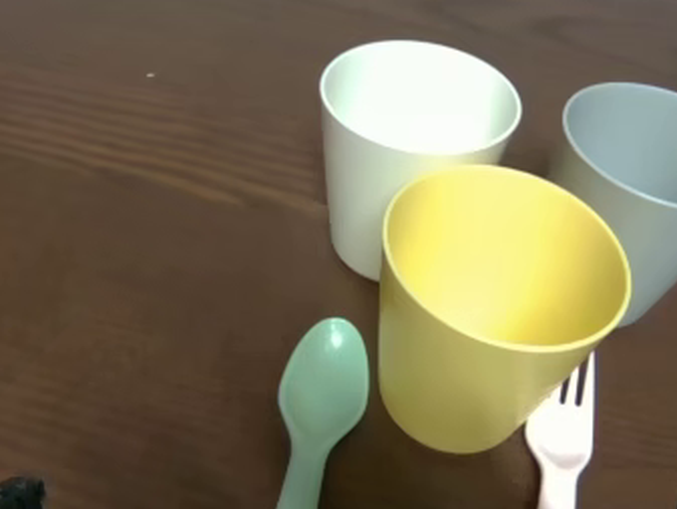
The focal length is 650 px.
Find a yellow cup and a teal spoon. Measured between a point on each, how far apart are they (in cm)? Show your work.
Yellow cup: pixel (503, 272), depth ≈ 24.5 cm
Teal spoon: pixel (326, 375), depth ≈ 25.0 cm
Gap across the image ≈ 7.7 cm
Depth gap = 25.0 − 24.5 = 0.5 cm
Distance = √(gap across the image² + depth gap²) = √(7.7² + 0.5²) = 7.7 cm
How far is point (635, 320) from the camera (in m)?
0.288
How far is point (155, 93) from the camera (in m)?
0.376
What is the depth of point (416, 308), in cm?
18.2
